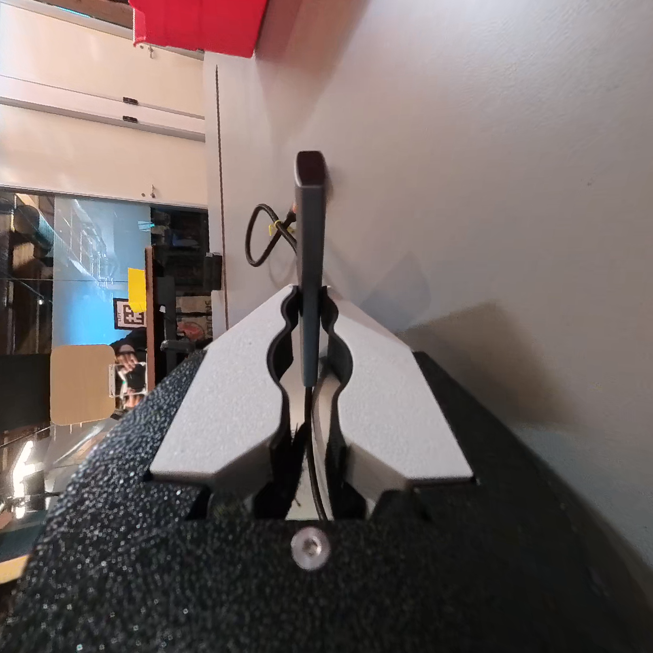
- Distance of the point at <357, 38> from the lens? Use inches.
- 5.9 in.
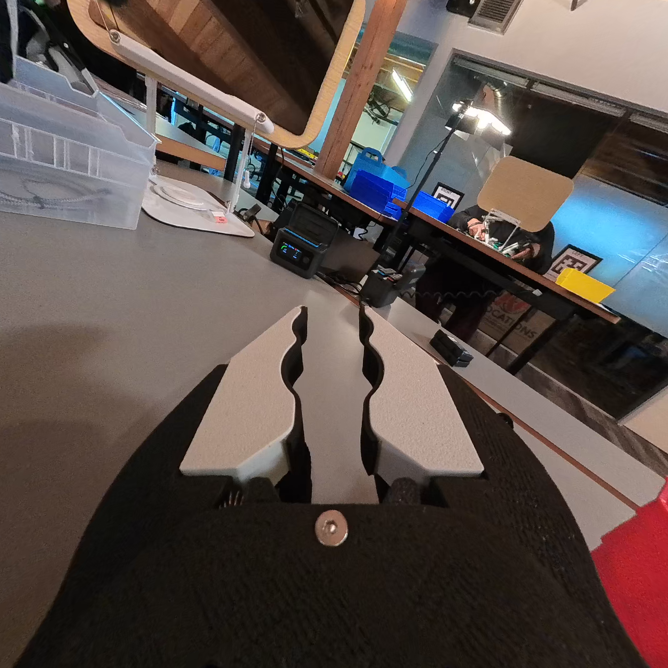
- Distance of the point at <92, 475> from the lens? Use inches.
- 5.1 in.
